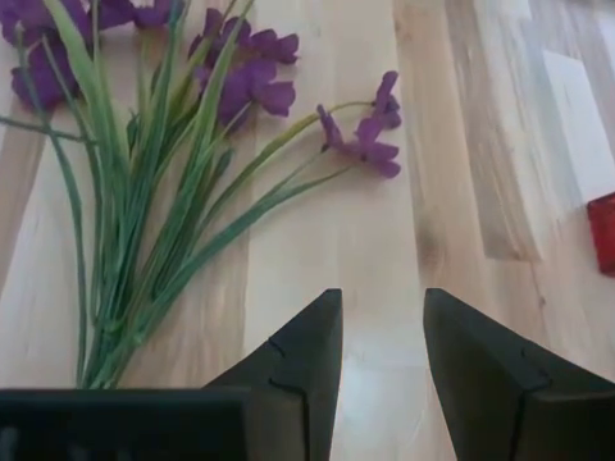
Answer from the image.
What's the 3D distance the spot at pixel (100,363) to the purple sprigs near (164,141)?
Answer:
99 mm
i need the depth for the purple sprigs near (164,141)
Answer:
199 mm
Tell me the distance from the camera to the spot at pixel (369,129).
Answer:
237 mm
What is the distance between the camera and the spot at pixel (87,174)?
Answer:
190 mm
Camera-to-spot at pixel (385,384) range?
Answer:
187 mm
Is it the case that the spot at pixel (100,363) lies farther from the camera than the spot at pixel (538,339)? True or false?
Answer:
false
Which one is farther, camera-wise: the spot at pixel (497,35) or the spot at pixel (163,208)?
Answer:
the spot at pixel (497,35)
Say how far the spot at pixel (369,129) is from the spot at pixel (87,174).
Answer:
144 mm
